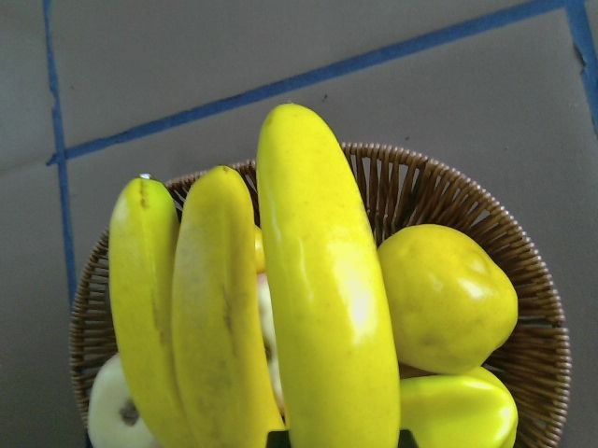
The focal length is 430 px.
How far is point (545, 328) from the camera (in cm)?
22.0
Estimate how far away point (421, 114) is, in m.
0.284
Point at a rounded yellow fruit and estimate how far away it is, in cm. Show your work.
Position in the image: (451, 298)
Edges: (438, 224), (465, 370)
Span in pixels = sqrt((465 - 438)**2 + (370 - 224)**2) = 148 px
Physical span ~ 7.3 cm
Distance = focal length * physical span / span in pixels = 430 * 7.3 / 148 = 21.2 cm
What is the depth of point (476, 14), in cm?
27.7
